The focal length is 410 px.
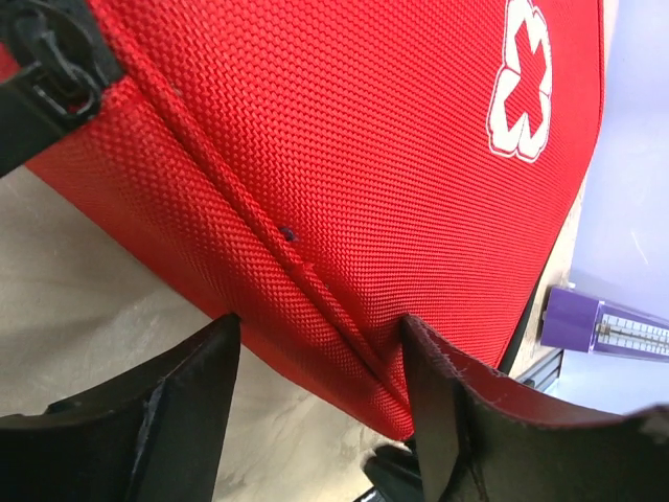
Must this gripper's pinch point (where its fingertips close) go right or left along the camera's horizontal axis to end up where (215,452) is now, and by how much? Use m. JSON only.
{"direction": "left", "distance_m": 0.027}

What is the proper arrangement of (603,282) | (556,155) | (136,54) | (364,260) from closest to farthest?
(136,54)
(364,260)
(556,155)
(603,282)

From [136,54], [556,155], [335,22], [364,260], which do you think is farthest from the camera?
[556,155]

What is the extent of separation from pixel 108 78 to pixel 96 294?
0.098 meters

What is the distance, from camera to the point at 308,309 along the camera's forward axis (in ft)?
0.381

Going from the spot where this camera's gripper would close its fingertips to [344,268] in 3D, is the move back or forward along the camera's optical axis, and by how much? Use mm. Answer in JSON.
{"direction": "back", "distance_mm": 31}

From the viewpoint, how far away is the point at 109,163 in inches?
3.24

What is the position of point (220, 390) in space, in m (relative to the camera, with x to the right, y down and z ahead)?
(-0.035, 0.040, 0.118)

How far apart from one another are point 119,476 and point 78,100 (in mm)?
65

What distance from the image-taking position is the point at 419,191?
0.136m

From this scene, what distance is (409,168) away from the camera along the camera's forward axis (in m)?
0.130

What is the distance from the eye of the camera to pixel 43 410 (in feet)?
0.462

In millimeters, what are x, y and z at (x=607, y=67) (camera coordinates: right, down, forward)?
(458, -321, 691)

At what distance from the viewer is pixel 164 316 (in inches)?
6.64

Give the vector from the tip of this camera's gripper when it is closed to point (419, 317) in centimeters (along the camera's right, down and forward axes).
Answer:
(3.7, -0.1, 0.1)

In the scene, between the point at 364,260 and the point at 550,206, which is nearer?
the point at 364,260

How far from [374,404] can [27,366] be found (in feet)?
0.390

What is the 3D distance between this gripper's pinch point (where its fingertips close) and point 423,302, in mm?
39

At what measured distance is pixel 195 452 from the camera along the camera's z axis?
0.323ft

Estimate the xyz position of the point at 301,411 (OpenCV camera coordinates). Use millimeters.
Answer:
(-24, 94, 242)

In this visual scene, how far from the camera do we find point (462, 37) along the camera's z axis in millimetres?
134

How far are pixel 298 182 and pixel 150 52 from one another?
0.136ft

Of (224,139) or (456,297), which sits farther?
(456,297)

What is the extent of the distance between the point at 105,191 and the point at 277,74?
4.8cm

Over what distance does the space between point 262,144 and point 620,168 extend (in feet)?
2.564

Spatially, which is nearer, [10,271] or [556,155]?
[10,271]

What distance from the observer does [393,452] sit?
18.6 cm
